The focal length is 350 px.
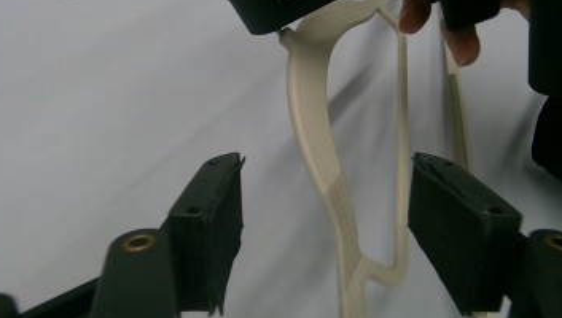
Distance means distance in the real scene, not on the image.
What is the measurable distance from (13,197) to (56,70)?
85 mm

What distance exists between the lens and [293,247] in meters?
0.163

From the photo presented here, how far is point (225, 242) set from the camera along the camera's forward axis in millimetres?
82

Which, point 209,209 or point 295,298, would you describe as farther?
point 295,298

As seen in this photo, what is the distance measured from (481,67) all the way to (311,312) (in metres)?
0.211

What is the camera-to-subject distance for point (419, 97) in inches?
8.76

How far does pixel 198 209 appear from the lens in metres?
0.073

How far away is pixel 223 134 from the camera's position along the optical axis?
0.638 ft

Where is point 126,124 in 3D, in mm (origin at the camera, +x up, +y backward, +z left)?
(19, -193, 85)

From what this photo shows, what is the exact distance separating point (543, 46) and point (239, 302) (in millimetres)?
173

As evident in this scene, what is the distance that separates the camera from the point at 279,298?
150 mm

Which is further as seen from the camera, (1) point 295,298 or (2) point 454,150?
(2) point 454,150

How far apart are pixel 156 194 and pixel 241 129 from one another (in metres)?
0.058

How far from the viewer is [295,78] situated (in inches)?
5.21

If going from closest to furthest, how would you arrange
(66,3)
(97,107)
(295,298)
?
(295,298), (97,107), (66,3)

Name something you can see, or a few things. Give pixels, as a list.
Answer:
- hanger [327,166]

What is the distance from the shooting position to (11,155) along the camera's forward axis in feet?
0.580

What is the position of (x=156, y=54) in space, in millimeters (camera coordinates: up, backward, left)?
(67, -224, 80)
